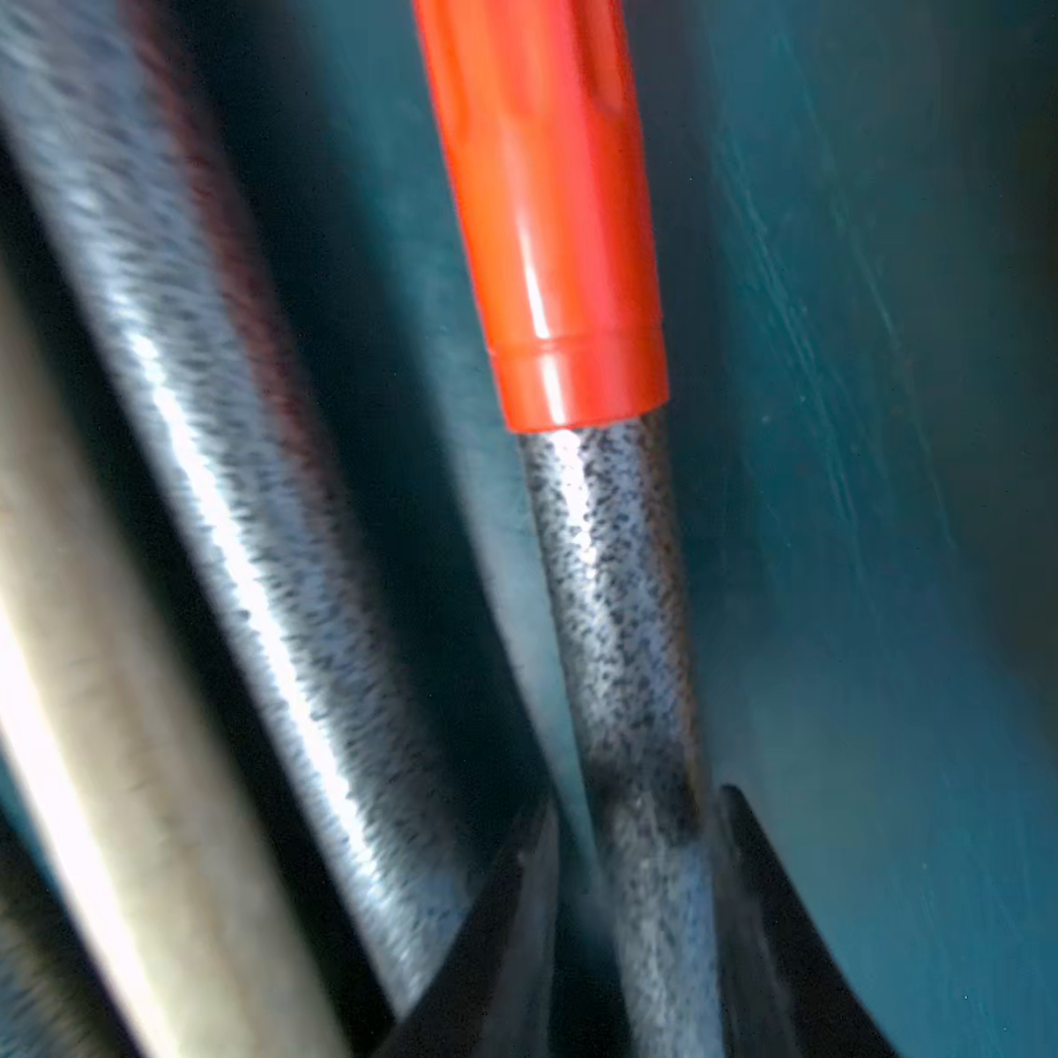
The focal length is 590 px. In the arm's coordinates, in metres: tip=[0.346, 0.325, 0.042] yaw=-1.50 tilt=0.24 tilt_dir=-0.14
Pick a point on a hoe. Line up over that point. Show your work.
Hoe: at (592, 567)
Spot straight below the gripper: (622, 851)
Offset right in the picture ≈ -0.005 m
Offset up in the picture ≈ 0.044 m
Picture right, in the arm's axes = (cos(yaw), sin(yaw)) = (cos(-1.50), sin(-1.50)) = (0.071, -0.997)
Picture up, in the arm's axes = (-sin(yaw), cos(yaw)) = (0.997, 0.071)
Move = offset right × picture right + offset up × picture up = -0.005 × (0.071, -0.997) + 0.044 × (0.997, 0.071) = (0.044, 0.008) m
Target = tip + move = (0.346, 0.325) + (0.044, 0.008) = (0.390, 0.333) m
Distance to move = √(0.044² + 0.008²) = 0.045 m
Lined up before moving (within 0.02 m)? 0.045 ≥ 0.02, so no
